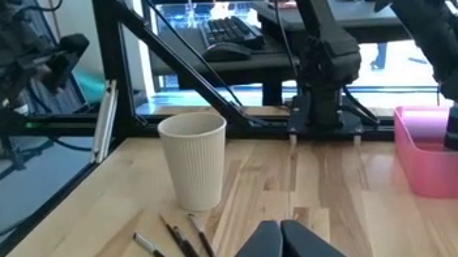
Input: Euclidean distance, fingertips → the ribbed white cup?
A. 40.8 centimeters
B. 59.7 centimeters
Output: A
